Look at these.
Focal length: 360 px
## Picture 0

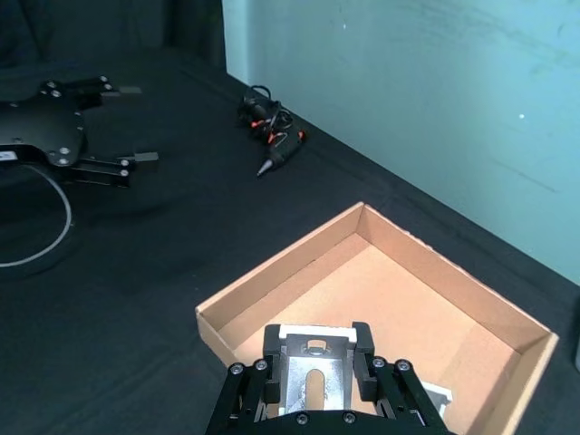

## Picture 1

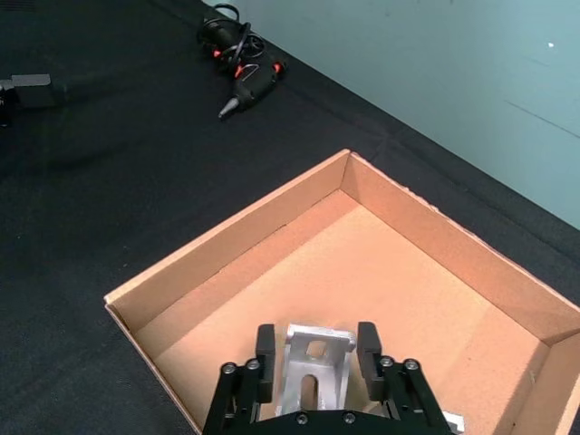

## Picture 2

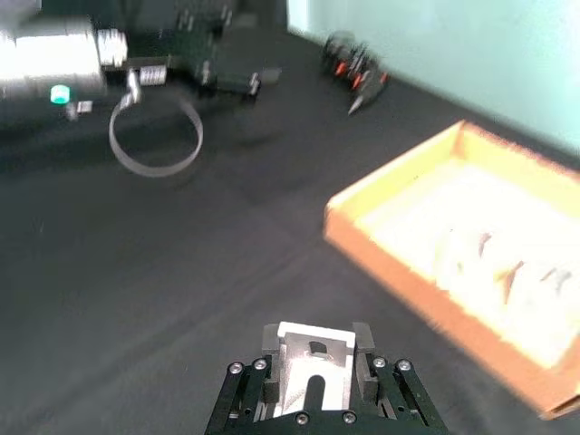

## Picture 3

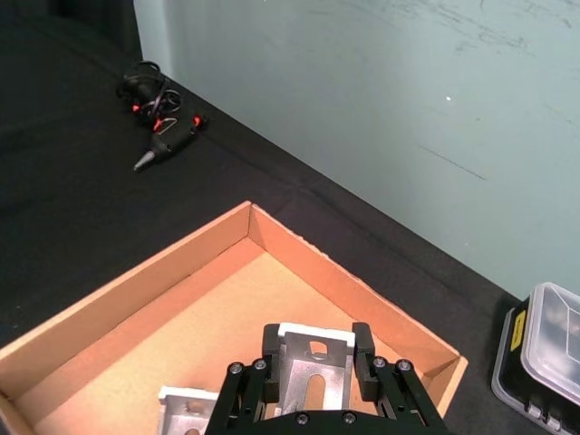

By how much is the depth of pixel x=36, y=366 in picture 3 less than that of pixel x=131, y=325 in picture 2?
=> 5 centimetres.
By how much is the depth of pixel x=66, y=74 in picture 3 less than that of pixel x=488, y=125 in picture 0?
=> 14 centimetres.
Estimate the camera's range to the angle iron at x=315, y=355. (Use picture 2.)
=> 17 centimetres.
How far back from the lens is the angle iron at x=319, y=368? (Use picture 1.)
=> 18 centimetres.
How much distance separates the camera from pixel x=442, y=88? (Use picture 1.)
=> 61 centimetres.
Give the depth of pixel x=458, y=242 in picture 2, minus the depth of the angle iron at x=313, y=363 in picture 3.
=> 14 centimetres.
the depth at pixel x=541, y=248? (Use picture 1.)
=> 29 centimetres.
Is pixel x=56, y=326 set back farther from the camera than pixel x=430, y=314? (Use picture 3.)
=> Nope.
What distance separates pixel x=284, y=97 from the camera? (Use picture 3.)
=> 76 centimetres.
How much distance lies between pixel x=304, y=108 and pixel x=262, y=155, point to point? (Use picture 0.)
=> 52 centimetres.
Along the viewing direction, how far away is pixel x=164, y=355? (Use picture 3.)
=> 24 centimetres.
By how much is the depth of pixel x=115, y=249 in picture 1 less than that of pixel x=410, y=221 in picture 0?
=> 17 centimetres.
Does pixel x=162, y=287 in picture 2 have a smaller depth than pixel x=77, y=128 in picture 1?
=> Yep.
